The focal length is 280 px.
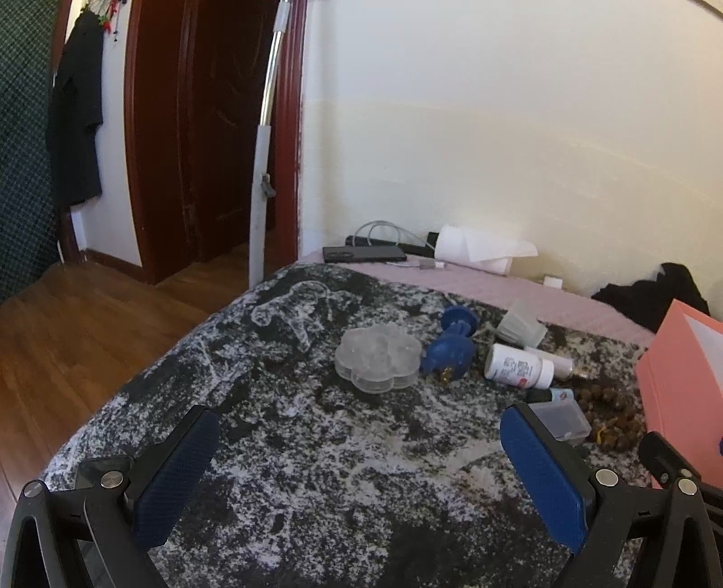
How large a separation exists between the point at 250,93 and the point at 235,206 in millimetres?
655

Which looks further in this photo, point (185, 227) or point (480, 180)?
point (185, 227)

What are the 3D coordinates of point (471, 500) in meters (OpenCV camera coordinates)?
(0.093, 0.162, 0.224)

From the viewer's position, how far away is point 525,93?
49.3 cm

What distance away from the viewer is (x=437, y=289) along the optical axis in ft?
1.74

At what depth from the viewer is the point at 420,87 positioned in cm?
57.7

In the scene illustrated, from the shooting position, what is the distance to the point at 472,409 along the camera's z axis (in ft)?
1.04

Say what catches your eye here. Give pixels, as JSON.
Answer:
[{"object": "flower-shaped clear box", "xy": [378, 358]}]

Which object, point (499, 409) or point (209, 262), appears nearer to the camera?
point (499, 409)

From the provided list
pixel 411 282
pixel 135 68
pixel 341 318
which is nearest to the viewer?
pixel 341 318

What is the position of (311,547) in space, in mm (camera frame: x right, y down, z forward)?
(-35, 178, 188)

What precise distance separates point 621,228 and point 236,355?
2.505 feet

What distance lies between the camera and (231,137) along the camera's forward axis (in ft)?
4.81

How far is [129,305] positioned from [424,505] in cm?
156.4

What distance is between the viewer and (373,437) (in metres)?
0.28

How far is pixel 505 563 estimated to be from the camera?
171 millimetres

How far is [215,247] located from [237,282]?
1.229 feet

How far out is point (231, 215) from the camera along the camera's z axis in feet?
5.53
